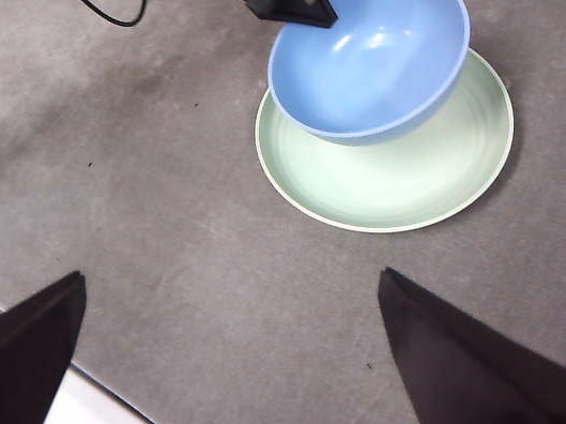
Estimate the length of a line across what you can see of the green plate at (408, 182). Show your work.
Actual size ~ 18.7 cm
Opposite edges: (266, 175), (513, 125)
Size in the image = sqrt((513 - 266)**2 + (175 - 125)**2) = 252 px
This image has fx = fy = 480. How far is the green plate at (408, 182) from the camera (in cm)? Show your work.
Depth = focal length * actual size / size in the image = 480 * 18.7 / 252 = 35.6 cm
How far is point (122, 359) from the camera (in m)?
0.38
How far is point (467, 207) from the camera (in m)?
0.36
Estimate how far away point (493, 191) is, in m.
0.37
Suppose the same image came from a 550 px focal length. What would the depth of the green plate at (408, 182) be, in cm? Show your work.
Depth = focal length * actual size / size in the image = 550 * 18.7 / 252 = 40.8 cm
